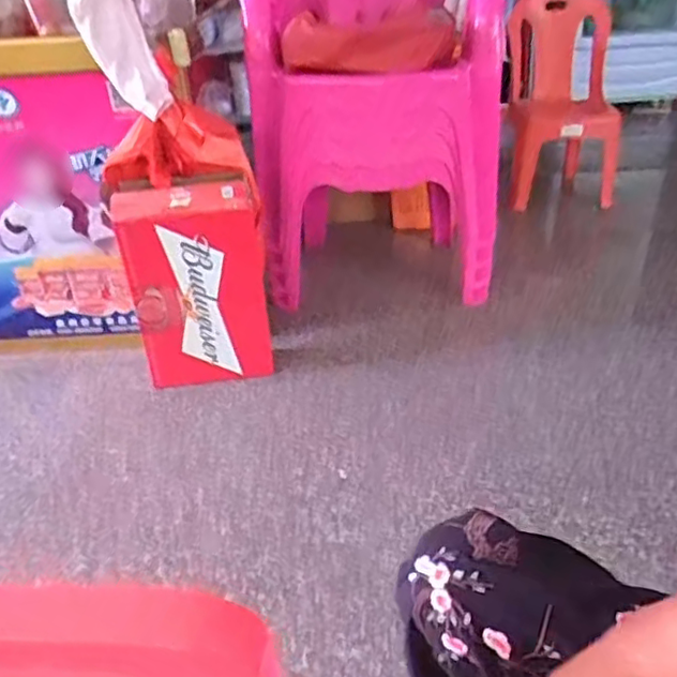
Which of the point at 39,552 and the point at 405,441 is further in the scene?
the point at 405,441

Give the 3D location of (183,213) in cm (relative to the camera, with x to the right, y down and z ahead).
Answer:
(-30.5, -24.7, 129.3)

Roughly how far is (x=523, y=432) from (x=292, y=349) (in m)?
0.610

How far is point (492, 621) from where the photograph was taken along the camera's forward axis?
42.4 cm

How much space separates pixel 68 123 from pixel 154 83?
0.231m

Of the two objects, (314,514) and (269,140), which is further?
(269,140)

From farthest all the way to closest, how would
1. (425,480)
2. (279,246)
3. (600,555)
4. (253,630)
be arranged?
(279,246) → (425,480) → (600,555) → (253,630)

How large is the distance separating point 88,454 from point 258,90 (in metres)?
0.869

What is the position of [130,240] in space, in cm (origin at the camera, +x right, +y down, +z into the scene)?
(-41.4, -19.5, 130.6)

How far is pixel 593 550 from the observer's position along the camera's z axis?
1078 millimetres

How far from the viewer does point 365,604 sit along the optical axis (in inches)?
38.61

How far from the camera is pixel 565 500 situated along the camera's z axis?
3.859 ft

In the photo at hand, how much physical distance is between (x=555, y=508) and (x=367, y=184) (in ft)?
3.006

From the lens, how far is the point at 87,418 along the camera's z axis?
4.643 ft

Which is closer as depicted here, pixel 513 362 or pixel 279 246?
pixel 513 362

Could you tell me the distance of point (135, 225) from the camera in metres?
1.281

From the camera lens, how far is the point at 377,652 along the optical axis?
0.914 metres

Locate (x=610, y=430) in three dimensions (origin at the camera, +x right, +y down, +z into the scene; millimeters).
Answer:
(557, 188, 1330)

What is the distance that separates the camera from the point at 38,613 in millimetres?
336

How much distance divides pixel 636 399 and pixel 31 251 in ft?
4.607

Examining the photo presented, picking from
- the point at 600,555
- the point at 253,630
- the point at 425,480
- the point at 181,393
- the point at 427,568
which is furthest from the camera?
the point at 181,393

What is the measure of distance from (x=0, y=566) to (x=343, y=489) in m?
0.577

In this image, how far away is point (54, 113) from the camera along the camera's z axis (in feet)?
4.397
